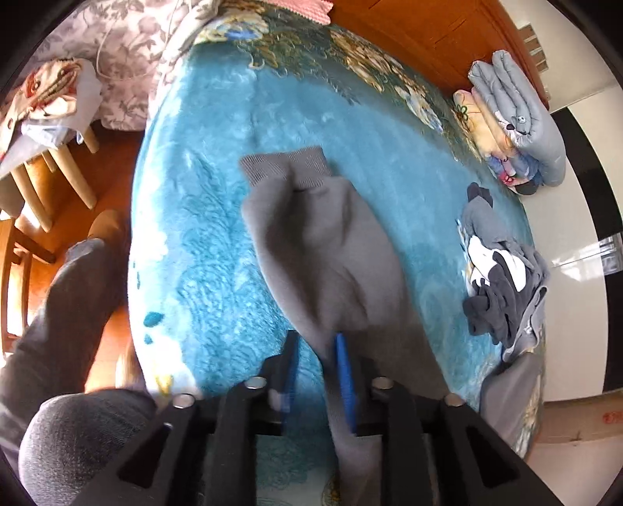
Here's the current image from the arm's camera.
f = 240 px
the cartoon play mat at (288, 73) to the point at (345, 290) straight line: Not in frame.
blue floral blanket (x, y): (203, 241)
